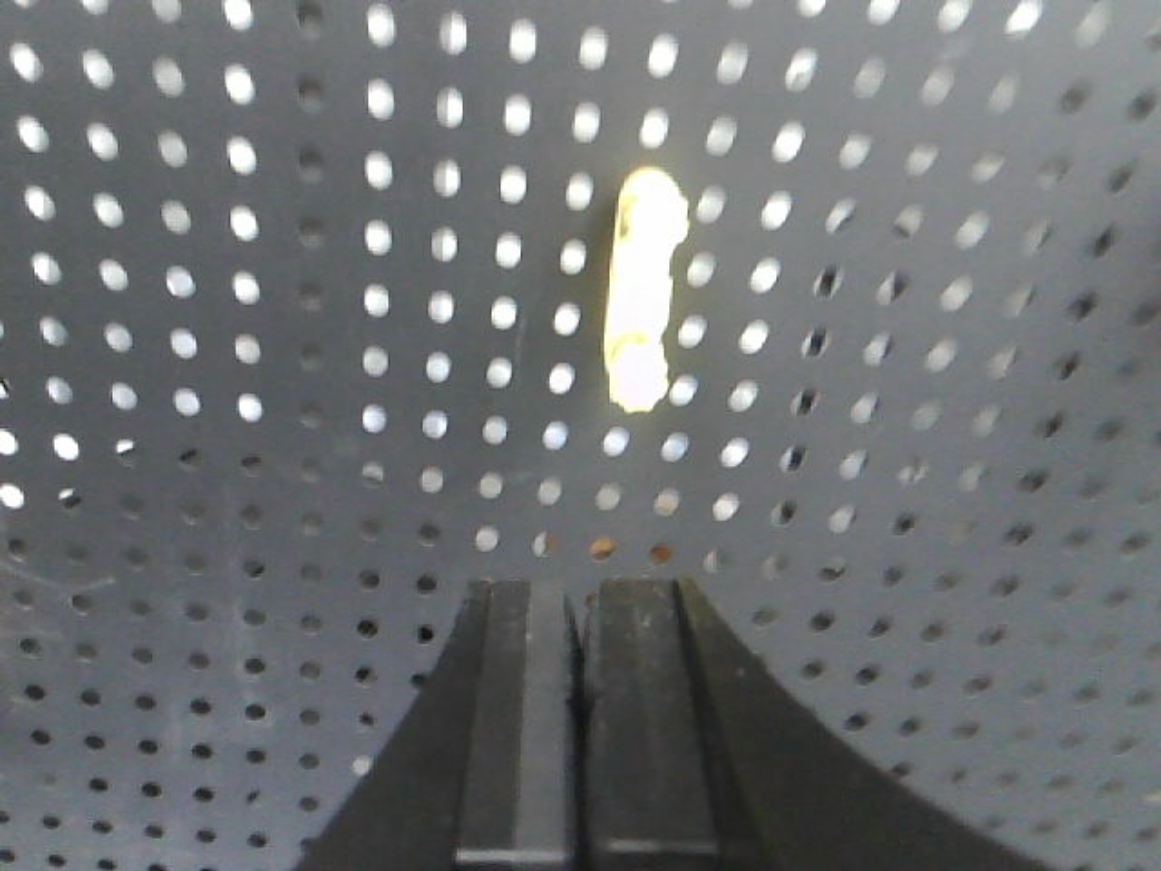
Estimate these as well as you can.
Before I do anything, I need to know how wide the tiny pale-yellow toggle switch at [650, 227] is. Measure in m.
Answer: ~0.015 meters
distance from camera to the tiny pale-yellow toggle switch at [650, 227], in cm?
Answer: ~21.3 centimeters
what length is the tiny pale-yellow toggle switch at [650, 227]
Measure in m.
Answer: ~0.061 meters
